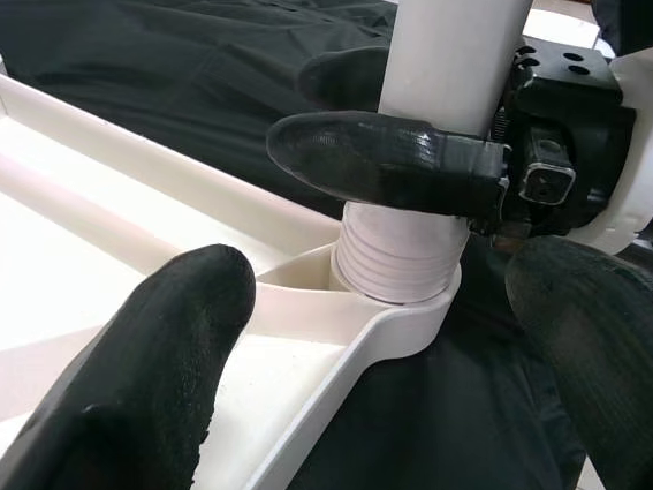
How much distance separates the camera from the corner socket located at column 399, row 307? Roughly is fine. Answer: ~7 inches
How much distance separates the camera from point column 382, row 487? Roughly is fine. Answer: ~6 inches
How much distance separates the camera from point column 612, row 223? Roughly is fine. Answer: ~5 inches
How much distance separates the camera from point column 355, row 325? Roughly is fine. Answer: ~7 inches
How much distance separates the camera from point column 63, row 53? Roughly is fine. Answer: ~13 inches
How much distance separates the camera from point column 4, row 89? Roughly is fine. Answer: ~10 inches
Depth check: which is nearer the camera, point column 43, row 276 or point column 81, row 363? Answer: point column 81, row 363
